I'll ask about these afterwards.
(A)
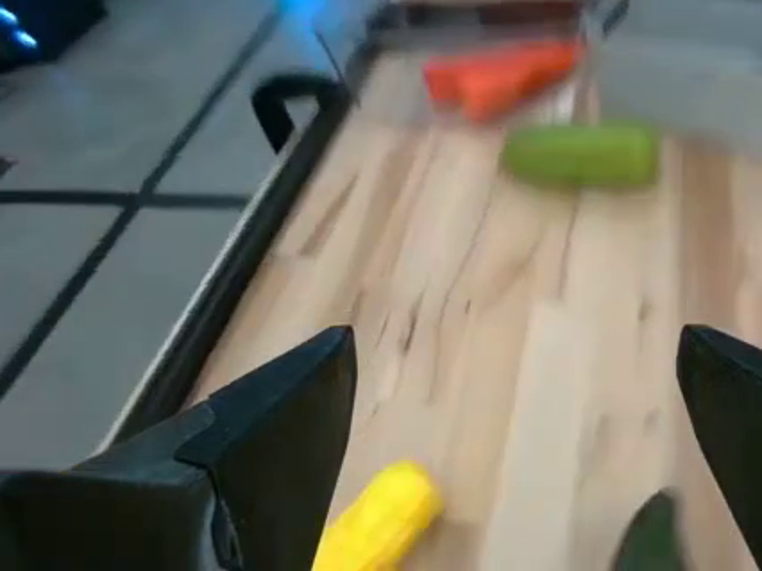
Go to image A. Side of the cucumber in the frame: right.
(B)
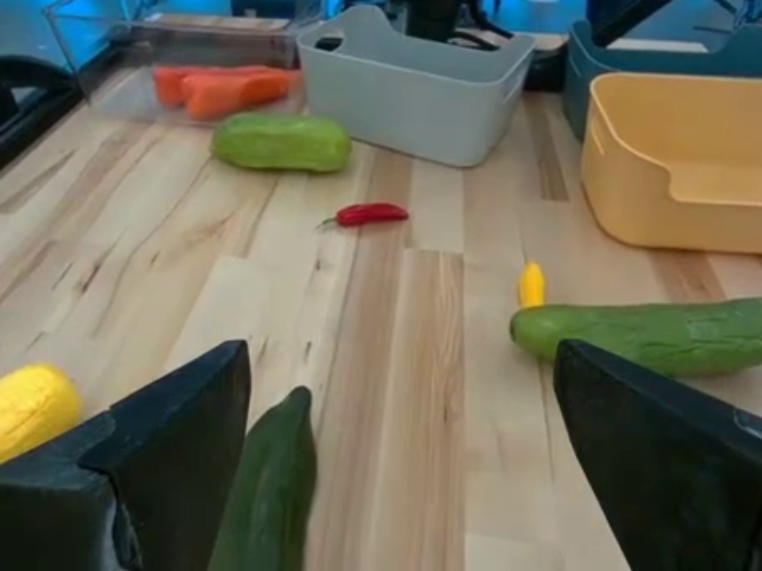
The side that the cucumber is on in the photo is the right.
